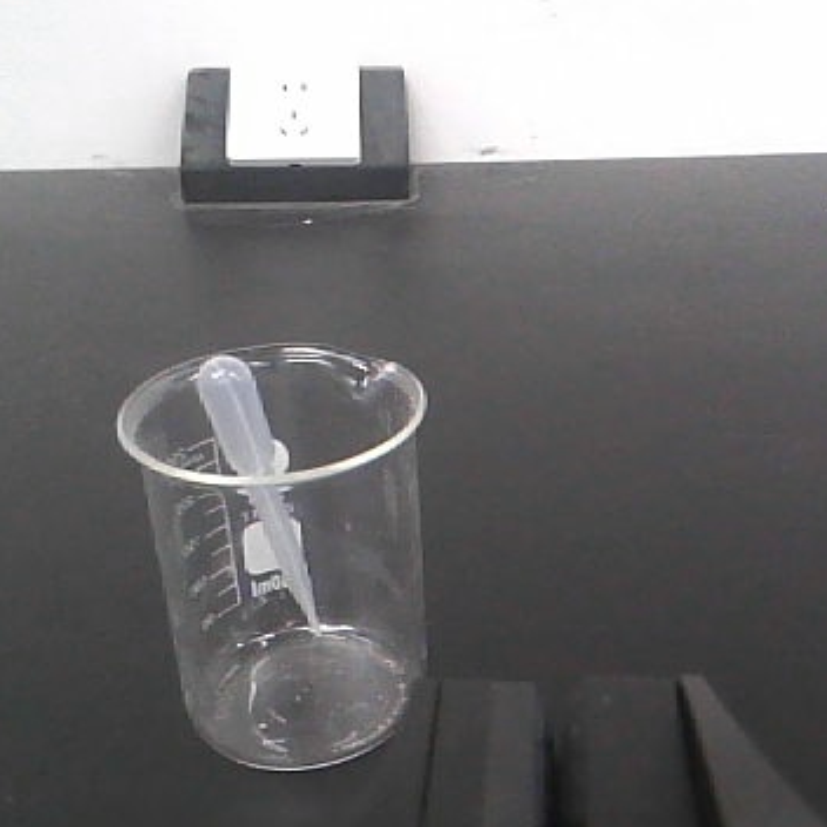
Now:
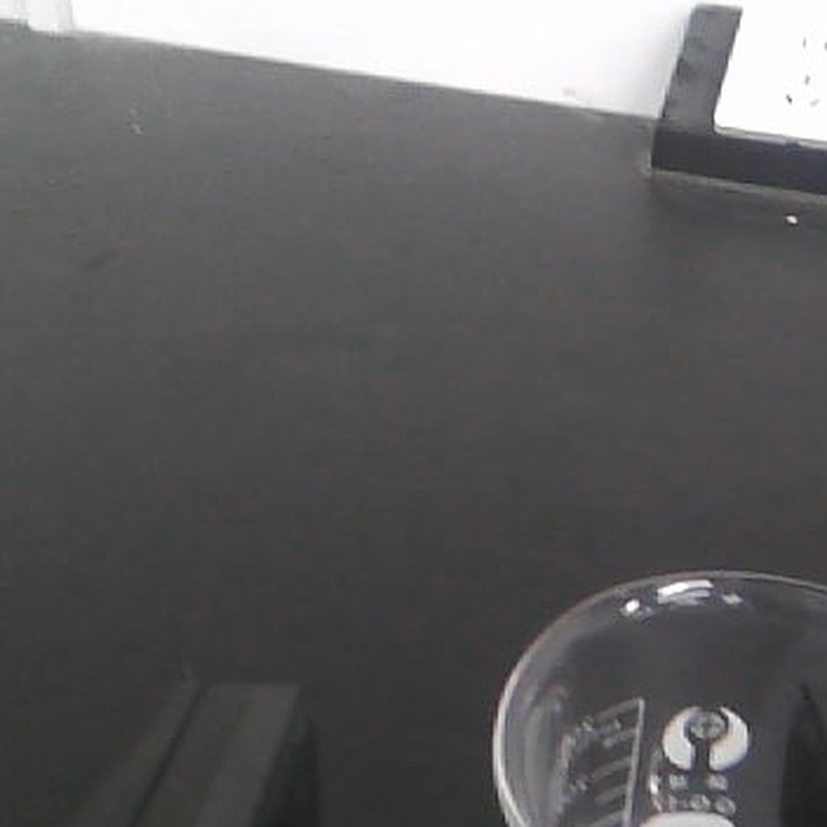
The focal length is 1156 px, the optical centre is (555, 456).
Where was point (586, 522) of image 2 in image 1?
hidden
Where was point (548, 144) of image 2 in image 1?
[89, 200]
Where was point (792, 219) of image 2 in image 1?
[308, 222]
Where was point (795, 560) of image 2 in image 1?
hidden
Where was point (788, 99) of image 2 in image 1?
[282, 132]
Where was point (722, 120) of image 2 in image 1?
[234, 156]
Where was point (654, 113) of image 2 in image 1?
[176, 162]
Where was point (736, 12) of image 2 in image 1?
[225, 72]
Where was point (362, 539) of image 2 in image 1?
[6, 490]
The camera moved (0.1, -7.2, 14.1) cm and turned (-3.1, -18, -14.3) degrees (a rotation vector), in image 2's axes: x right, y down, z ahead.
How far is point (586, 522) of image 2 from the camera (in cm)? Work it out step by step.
In image 1: hidden, so can't triangulate
Estimated depth ≈ 36.0 cm
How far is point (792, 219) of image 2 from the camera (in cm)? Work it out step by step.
In image 1: (308, 222)
Lens distortion: small
Without the rotation = (308, 222) rotated by (3.1, 18, 14.3) degrees = (744, 150)
Disparity in y = 150 - 219 = -69 px
Pixels from centre = 150 - 456 = -306 px
Depth = (focal length × move down - pixels from centre × move ahead) / disparity = (1156 × (-7.2) - (-306) × 14.1) / (-69) = (-8323.2 - (-4314.6)) / (-69) = -4008.6 / (-69) = 58.1 cm
